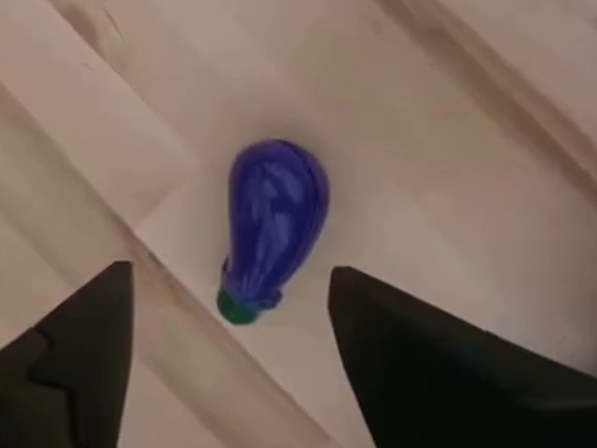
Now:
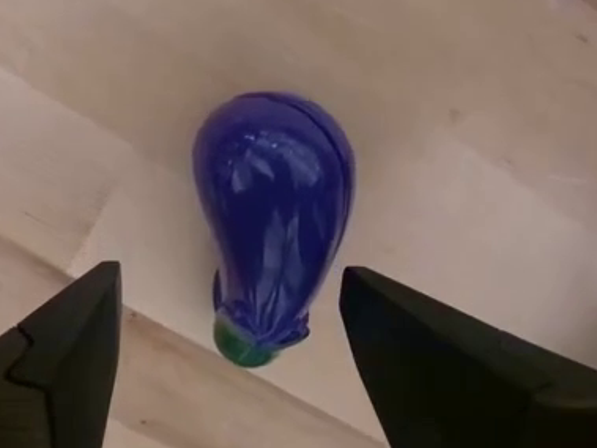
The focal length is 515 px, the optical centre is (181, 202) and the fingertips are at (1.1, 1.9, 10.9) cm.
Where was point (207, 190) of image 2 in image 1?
[232, 197]
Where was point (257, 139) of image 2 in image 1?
[270, 170]
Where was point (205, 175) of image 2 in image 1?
[234, 186]
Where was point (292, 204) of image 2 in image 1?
[280, 217]
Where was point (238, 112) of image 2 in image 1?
[263, 150]
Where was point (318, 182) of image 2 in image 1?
[299, 206]
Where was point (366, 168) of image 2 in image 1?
[338, 202]
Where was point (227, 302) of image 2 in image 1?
[230, 276]
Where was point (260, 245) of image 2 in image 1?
[255, 242]
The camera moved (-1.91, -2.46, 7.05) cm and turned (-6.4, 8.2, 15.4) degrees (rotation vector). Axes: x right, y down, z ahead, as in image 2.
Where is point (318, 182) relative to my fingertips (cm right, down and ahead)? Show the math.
Match in image 1: (299, 206)
Lens distortion: small
With the camera's turn undone = (299, 206) rotated by (6.4, -8.2, -15.4) degrees = (214, 128)
Parallax in x = 214 − 318 = -104 px
Pixels from centre = 214 − 181 = 33 px
Depth = (focal length × move right − pixels from centre × move ahead) / parallax = (515 × (-1.91) − 33 × 7.05) / (-104) = (-983.65 − 232.65) / (-104) = -1216.3 / (-104) = 11.7 cm
Right of the camera = (x − centre x) × depth / focal length = (318 − 181) × 11.7 / 515 = 3.1 cm
Down from the camera = (y − centre y) × depth / focal length = (182 − 202) × 11.7 / 515 = -0.5 cm
From the fingertips = (right, down, depth) − fingertips = (3.1, -0.5, 11.7) − (1.1, 1.9, 10.9) = (2.0, -2.4, 0.8) cm
Would closing now pinch that exact spot? no
